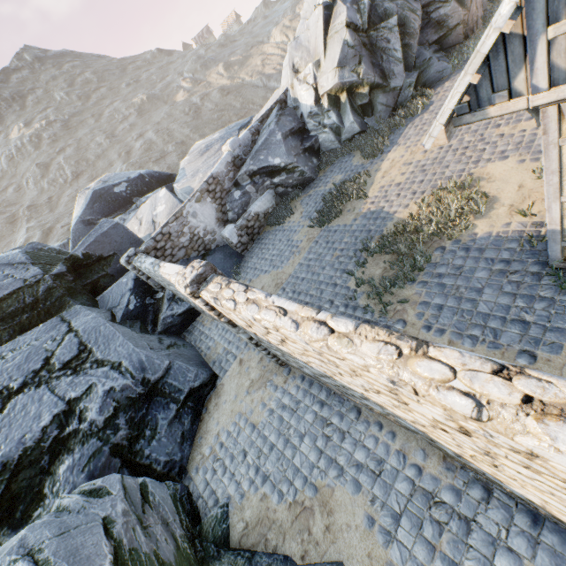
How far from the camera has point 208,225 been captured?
462 inches

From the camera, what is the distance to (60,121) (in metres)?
62.1

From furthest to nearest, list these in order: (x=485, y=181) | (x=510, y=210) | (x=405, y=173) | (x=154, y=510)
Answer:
1. (x=405, y=173)
2. (x=485, y=181)
3. (x=510, y=210)
4. (x=154, y=510)

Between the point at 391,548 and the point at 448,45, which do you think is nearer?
the point at 391,548

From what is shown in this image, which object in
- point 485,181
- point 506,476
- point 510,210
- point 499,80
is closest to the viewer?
point 506,476

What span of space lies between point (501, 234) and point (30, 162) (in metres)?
78.1

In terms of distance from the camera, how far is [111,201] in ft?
57.7

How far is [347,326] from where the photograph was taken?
2793 mm

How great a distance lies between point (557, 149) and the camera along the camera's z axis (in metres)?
3.44

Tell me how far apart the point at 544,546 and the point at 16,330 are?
12922 mm

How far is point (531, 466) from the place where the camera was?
1884mm

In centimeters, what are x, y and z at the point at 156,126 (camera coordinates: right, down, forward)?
(-2192, -2711, 4888)

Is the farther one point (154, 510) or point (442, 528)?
point (154, 510)

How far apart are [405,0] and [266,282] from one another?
12092mm

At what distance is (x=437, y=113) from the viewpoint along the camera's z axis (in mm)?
10039

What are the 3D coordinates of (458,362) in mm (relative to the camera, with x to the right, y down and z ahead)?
(1225, 552, 1975)

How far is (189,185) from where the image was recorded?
1501cm

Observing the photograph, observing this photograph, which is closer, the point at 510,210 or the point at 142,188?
the point at 510,210

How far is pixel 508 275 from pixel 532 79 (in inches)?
132

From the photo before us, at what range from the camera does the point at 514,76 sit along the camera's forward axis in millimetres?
3016

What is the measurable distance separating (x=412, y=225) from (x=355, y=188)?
320cm

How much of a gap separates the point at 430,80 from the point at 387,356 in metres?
13.8

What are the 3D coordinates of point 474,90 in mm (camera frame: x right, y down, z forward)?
(2240, -2250, 3311)
